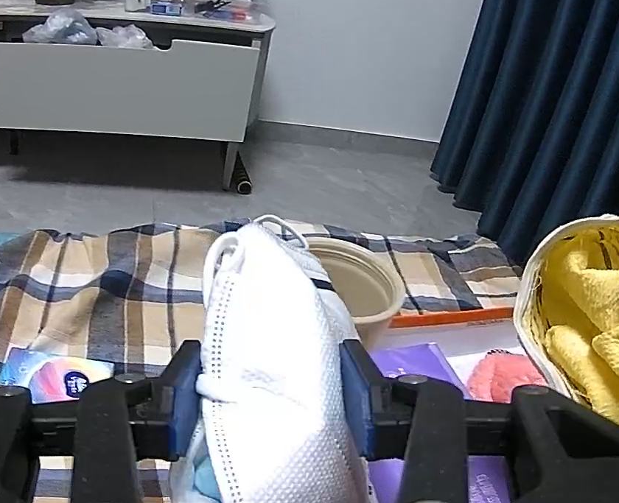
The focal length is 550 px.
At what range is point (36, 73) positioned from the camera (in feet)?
3.419

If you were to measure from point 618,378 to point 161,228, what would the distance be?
426 millimetres

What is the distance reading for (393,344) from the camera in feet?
1.380

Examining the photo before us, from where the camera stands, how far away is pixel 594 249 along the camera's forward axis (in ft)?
0.591

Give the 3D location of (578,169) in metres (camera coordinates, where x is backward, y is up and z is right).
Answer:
(-1.158, 0.182, 0.626)

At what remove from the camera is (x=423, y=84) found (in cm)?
179.4

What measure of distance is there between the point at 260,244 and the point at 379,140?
1785 mm

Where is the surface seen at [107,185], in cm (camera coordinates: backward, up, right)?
(-135.0, 16.9, -51.9)

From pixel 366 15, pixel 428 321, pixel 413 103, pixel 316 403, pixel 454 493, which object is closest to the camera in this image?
pixel 454 493

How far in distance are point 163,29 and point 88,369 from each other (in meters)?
1.028

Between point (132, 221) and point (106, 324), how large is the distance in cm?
88.6

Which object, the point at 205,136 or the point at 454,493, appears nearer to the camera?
the point at 454,493

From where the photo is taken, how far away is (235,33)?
47.76 inches

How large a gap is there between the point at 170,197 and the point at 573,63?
1099mm

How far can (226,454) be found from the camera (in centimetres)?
11.6

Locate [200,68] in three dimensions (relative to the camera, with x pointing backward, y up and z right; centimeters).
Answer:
(-113.9, 39.8, -23.4)

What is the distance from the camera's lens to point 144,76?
1117 mm

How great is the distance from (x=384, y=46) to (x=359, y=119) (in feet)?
0.878

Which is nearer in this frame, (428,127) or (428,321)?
(428,321)

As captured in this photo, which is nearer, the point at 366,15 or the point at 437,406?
the point at 437,406

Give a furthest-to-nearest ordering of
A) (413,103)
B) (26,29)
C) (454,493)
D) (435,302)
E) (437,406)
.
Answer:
(413,103), (26,29), (435,302), (437,406), (454,493)

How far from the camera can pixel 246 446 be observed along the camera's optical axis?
0.117 m

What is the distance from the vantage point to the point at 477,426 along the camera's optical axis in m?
0.095
